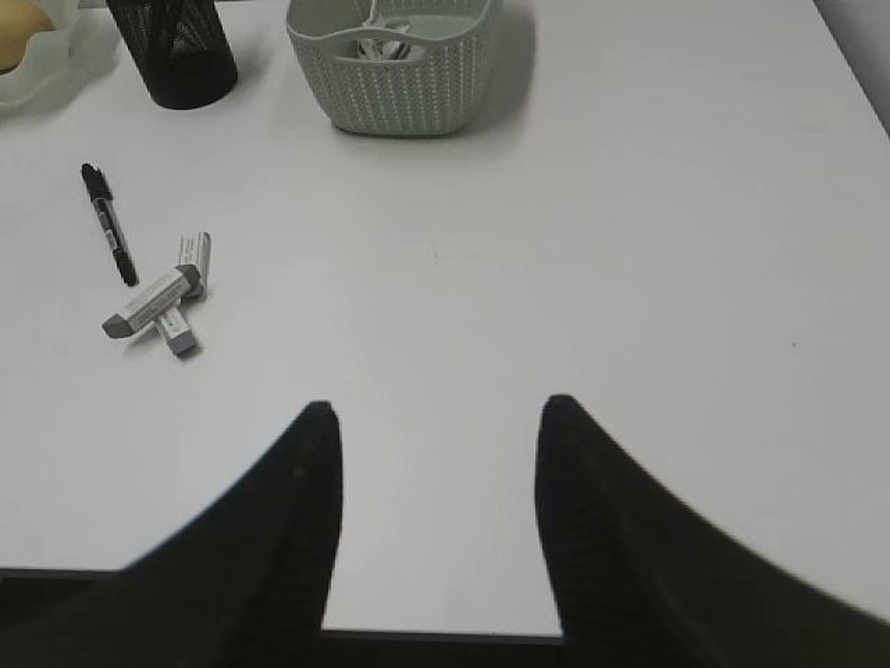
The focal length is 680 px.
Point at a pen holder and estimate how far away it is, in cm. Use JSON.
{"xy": [174, 38], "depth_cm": 54.8}
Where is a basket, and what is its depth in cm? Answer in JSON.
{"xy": [424, 93], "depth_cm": 49.1}
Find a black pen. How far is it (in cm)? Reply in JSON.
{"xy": [100, 194], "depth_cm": 51.0}
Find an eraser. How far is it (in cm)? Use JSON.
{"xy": [181, 340], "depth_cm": 41.3}
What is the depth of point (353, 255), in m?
0.46
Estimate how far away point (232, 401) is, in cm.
39.5
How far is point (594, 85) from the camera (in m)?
0.55
